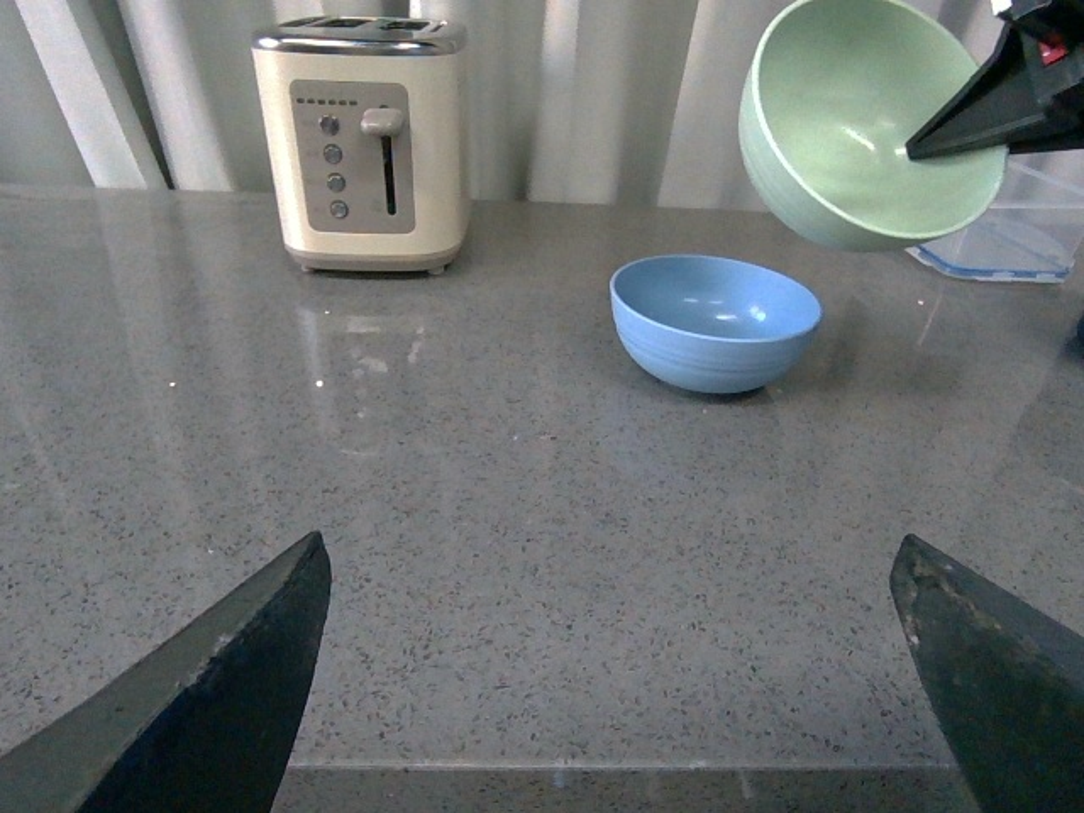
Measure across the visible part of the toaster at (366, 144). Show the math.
Real span ≈ 14.6 cm
Opposite edges: (267, 148), (464, 142)
Apparent span = sqrt((464 - 267)^2 + (148 - 142)^2) = 197 px
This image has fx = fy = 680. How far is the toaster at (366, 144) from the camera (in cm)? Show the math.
Depth = focal length * real span / apparent span = 680 * 14.6 / 197 = 50.4 cm
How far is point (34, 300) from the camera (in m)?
0.52
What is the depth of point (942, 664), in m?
0.09
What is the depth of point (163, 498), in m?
0.33
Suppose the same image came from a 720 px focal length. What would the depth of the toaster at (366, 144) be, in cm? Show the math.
Depth = focal length * real span / apparent span = 720 * 14.6 / 197 = 53.4 cm
